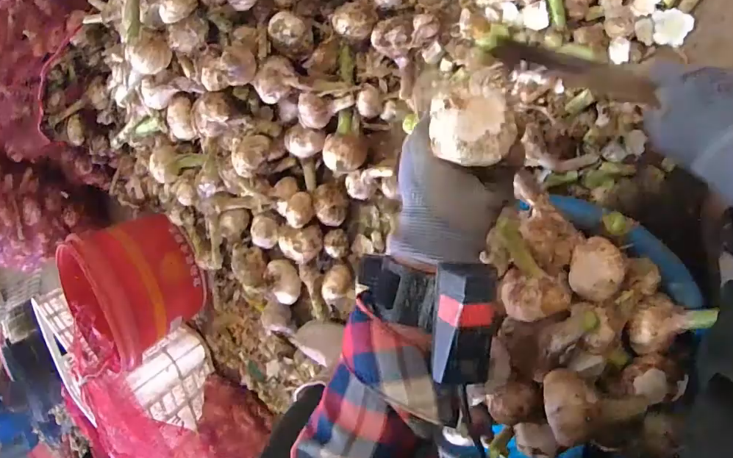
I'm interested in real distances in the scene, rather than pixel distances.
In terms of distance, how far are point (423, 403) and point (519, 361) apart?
0.513 ft

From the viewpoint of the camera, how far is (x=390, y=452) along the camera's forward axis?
26.7 centimetres

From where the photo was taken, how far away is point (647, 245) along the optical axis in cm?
33.2

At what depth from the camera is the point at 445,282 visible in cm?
23.6

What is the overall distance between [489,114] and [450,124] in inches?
0.99

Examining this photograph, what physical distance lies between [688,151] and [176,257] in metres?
0.820

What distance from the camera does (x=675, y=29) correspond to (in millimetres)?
342

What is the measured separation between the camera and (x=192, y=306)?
0.896 m

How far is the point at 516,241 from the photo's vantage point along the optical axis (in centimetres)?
33.2

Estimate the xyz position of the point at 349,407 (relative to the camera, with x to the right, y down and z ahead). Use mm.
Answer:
(-17, 114, 277)

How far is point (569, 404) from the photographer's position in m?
0.301

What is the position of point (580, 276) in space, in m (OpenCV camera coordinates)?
(0.158, 0.038, 0.310)

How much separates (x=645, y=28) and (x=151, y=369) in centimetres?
104.2

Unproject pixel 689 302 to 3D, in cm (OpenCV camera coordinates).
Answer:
(27.7, 7.2, 32.0)

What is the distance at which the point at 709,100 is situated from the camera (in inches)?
8.70

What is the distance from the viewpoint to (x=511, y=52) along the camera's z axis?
28.1 centimetres
